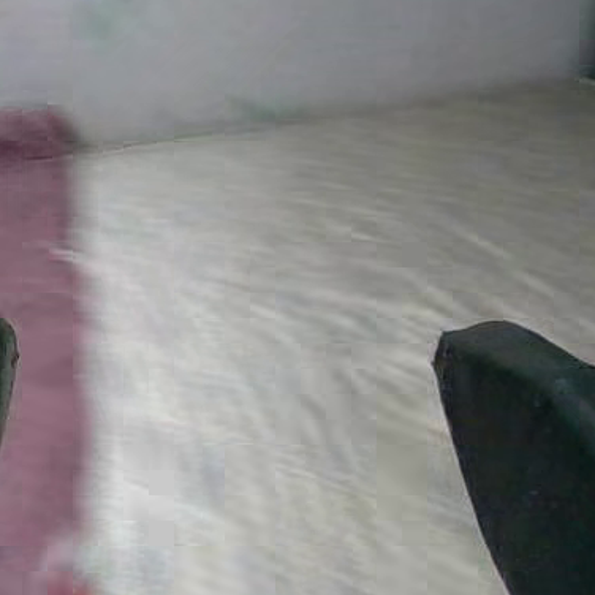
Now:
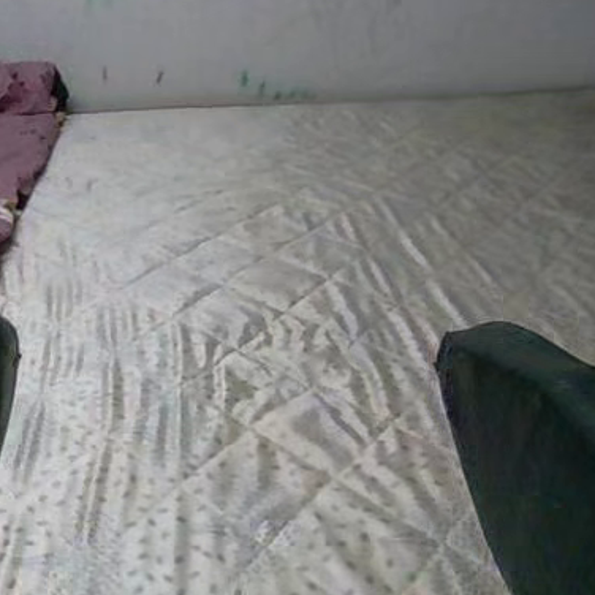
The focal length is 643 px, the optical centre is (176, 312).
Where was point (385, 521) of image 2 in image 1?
hidden
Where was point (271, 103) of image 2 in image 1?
[267, 124]
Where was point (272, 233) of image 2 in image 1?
[336, 241]
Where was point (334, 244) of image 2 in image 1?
[400, 243]
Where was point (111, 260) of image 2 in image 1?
[192, 286]
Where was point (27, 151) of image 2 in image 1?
[56, 193]
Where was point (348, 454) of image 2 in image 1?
hidden
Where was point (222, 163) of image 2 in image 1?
[251, 183]
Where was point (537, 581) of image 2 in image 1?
on the gripper
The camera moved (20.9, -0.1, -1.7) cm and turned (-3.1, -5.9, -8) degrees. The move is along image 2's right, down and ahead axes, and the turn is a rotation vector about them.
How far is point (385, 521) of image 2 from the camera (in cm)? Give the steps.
Same point in image 1: hidden, so can't triangulate
Depth by eye ~ 52.8 cm
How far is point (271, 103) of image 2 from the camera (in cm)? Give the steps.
Same point in image 1: (267, 124)
Lens distortion: small
Corrected for the turn = (267, 124) rotated by (3.1, 5.9, 8) degrees = (367, 101)
Disparity in x = 367 - 271 = 96 px
Pixels from centre = 367 - 176 = 191 px
Depth = (focal length * move right - pixels from centre * move ahead) / disparity = (643 * 20.9 - 191 * (-1.7)) / 96 = (13438.7 - (-324.7)) / 96 = 13763.4 / 96 = 143.4 cm
